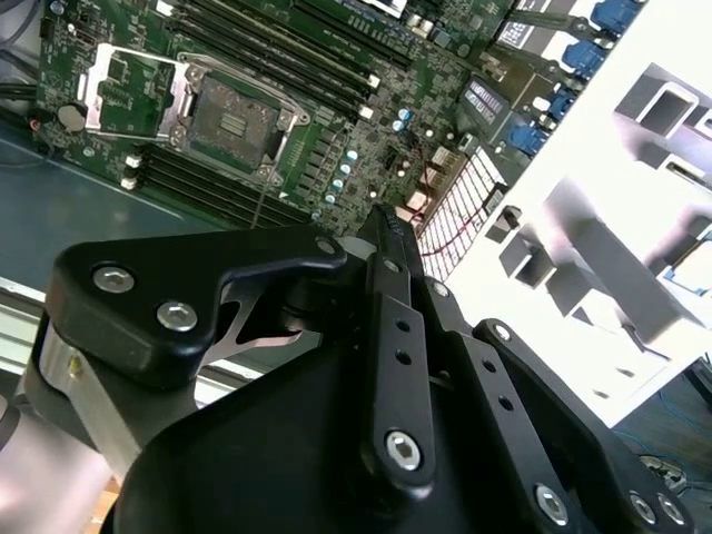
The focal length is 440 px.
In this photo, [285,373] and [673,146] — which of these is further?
[673,146]

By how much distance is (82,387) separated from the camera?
76 mm

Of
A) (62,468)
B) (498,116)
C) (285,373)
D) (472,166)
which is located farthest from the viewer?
(62,468)

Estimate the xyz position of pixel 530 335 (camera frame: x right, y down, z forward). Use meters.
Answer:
(0.184, 0.075, 0.462)

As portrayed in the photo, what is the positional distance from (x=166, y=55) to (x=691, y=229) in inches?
17.77

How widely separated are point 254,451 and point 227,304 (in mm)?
41

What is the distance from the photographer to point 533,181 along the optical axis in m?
0.197

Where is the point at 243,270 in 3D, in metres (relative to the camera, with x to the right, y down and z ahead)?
(-0.024, 0.002, 0.094)

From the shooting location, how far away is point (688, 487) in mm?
1948

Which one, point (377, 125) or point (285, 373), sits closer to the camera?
point (285, 373)

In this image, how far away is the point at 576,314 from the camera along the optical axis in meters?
0.404

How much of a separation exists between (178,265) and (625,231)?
0.411 meters

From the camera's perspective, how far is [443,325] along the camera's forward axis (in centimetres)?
11.0

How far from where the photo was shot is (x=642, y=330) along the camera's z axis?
286 millimetres

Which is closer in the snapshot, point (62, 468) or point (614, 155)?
point (614, 155)

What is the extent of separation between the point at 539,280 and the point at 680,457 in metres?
2.065

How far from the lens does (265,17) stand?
29.7cm

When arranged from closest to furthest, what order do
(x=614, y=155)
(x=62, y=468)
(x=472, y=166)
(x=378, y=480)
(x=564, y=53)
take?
1. (x=378, y=480)
2. (x=564, y=53)
3. (x=472, y=166)
4. (x=614, y=155)
5. (x=62, y=468)

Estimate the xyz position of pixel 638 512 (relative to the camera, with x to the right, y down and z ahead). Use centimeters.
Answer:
(4.9, 4.3, 7.6)

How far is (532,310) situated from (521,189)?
280 mm

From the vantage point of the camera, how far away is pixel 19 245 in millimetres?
275

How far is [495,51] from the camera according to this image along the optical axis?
0.283m

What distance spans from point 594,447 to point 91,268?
0.337 ft
